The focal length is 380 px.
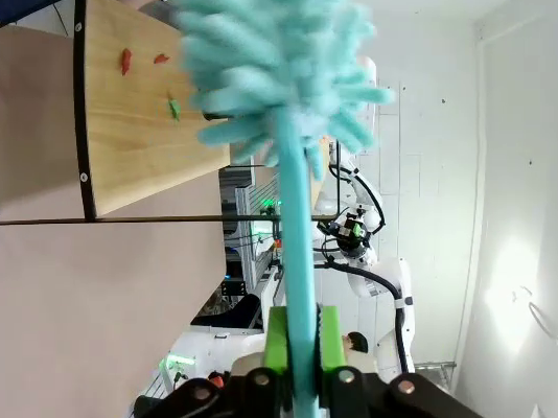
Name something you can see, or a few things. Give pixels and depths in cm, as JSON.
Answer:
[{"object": "shelf", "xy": [143, 118], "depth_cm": 37.5}]

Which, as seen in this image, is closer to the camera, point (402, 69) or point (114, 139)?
point (114, 139)

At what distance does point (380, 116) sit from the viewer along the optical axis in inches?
136.90

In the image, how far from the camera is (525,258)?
251.6 centimetres

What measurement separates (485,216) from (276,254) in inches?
81.94

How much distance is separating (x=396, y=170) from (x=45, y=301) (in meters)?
3.492

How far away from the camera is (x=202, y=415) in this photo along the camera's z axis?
90 mm

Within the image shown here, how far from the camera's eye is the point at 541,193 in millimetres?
2260

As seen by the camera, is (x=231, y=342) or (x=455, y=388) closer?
(x=231, y=342)

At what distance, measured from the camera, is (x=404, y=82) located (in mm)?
3331

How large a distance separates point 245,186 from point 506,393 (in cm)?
283.9

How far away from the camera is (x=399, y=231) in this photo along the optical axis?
367.3 cm

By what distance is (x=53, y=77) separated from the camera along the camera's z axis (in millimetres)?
421

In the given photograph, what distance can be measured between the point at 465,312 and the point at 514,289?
109.6cm

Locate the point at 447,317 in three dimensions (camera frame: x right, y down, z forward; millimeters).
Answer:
(1831, 1162, 3720)

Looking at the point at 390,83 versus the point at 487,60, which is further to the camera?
the point at 390,83

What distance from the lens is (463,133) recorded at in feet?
10.779

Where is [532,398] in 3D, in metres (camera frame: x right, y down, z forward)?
(1.941, 1.434, 2.180)
